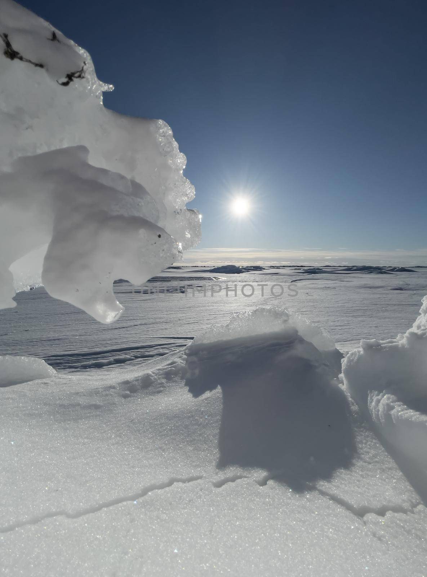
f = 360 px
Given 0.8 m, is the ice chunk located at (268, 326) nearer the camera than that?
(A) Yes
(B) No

B

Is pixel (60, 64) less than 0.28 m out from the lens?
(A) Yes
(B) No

B

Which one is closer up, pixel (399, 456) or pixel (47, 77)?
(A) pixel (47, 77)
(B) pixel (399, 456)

A

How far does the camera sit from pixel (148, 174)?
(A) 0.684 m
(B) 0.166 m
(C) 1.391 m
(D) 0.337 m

A

